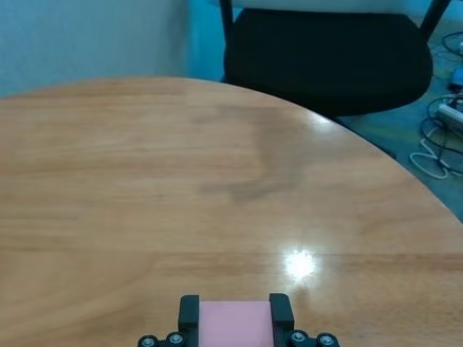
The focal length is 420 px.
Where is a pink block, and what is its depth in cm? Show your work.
Location: (236, 329)
Edges: (198, 344), (271, 340)
Size in pixels = √((271 - 198)² + (344 - 340)²) = 73 px
Real size ≈ 2.8 cm
Distance = focal length · real size / size in pixels = 420 · 2.8 / 73 = 16.1 cm
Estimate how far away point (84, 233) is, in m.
0.321
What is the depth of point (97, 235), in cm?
31.9
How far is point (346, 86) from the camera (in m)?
1.002
